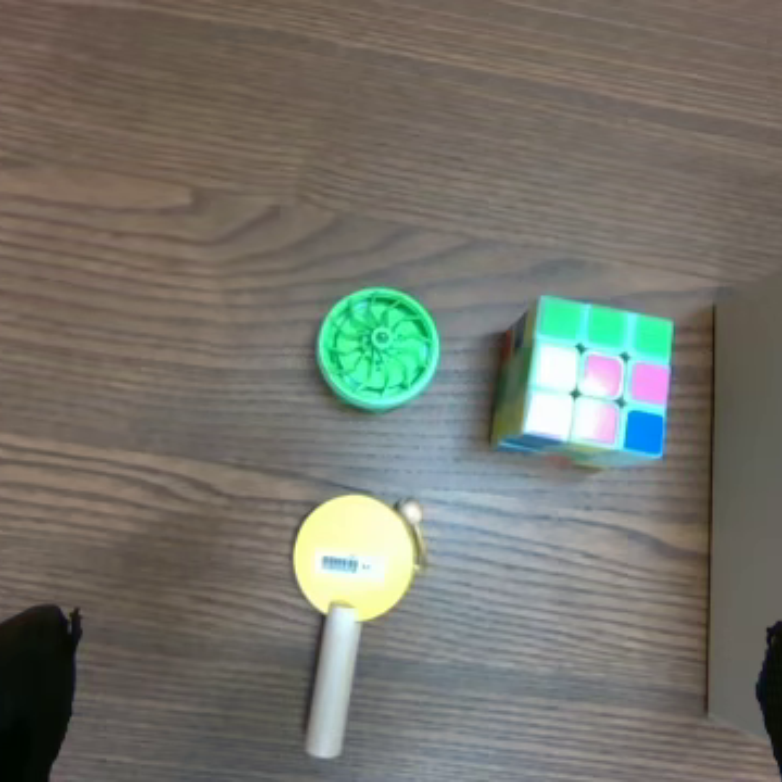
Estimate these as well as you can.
<question>To make the colour puzzle cube near (585,350) bump the green round disc by a sideways shove, should the shove go leftward or rightward, as the camera sees it?</question>
<answer>leftward</answer>
<question>Which object has less sideways clearance from the picture's right border, the green round disc or the colour puzzle cube near (585,350)?</question>
<answer>the colour puzzle cube</answer>
